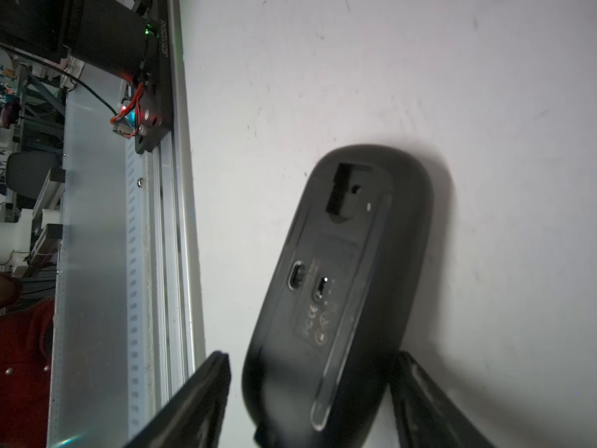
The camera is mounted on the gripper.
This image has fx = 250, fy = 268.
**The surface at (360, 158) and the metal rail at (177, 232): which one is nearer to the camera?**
The surface at (360, 158) is closer to the camera.

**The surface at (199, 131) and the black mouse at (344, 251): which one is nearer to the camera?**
The black mouse at (344, 251) is closer to the camera.

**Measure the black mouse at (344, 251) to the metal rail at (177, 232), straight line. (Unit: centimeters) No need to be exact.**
It comes to 17 centimeters.

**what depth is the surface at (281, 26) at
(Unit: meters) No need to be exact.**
Estimated at 0.14 meters.

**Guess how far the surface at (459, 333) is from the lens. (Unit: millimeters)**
Roughly 81 millimeters.

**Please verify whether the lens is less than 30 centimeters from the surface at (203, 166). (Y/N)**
Y

